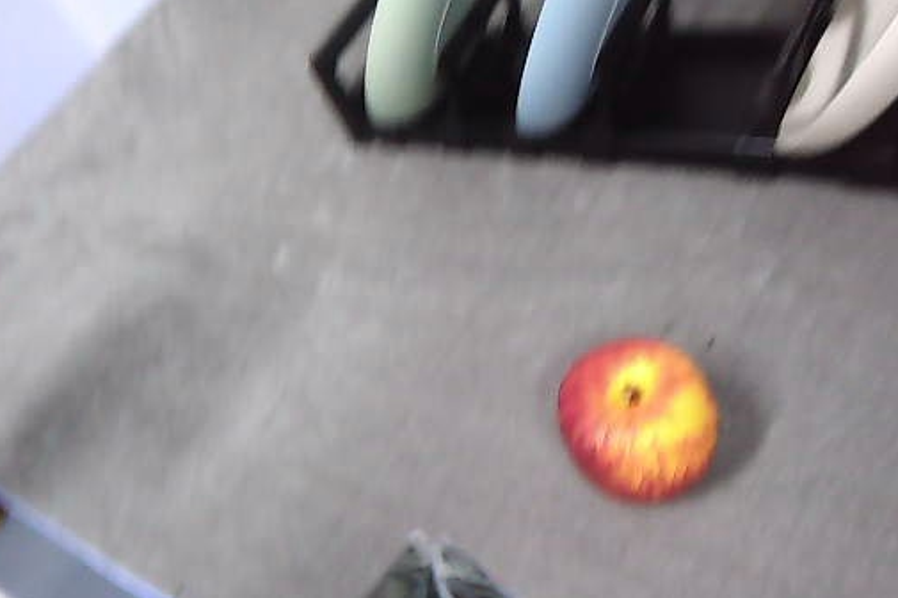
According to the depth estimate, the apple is 35 centimeters from the camera.
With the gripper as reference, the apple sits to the right.
